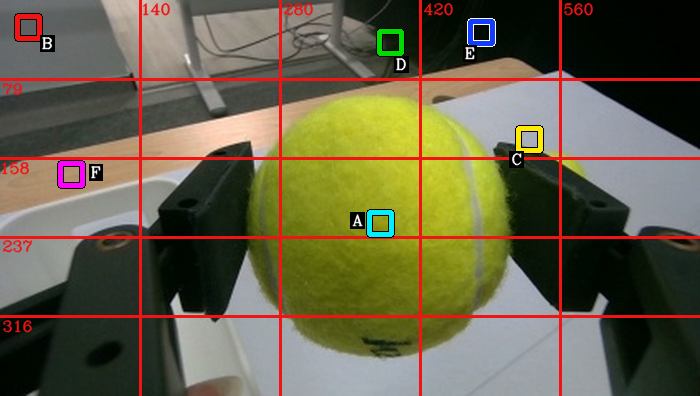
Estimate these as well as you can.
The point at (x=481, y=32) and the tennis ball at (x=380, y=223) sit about 1.744 metres from each other.
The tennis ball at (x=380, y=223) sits 0.061 metres from the camera.
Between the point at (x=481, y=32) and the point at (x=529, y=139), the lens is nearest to the point at (x=529, y=139).
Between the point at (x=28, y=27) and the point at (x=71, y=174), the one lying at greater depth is the point at (x=28, y=27).
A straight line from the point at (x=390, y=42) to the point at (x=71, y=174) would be 2.120 metres long.
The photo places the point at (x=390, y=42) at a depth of 2.198 metres.
